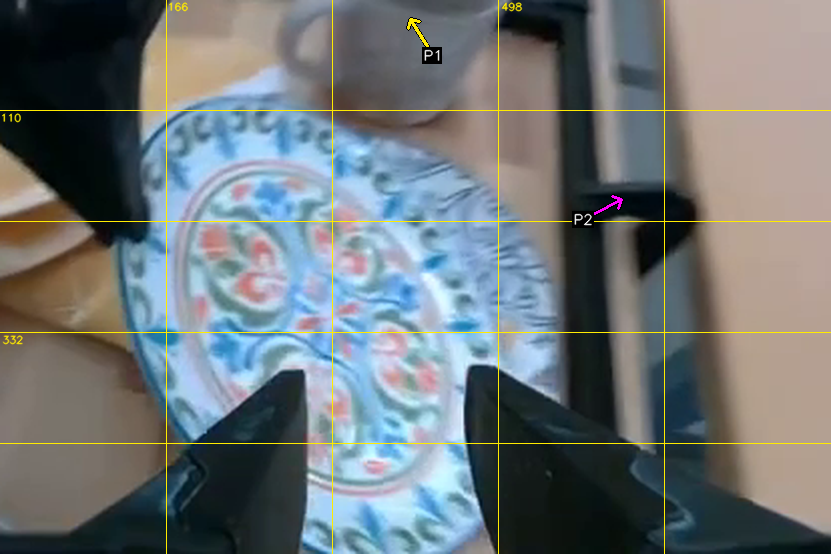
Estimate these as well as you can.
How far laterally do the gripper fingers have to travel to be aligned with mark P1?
Right: 3 centimeters

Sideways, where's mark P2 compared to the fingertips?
Right: 16 centimeters

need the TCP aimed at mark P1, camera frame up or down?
Up

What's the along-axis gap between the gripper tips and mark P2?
Approx. 28 centimeters

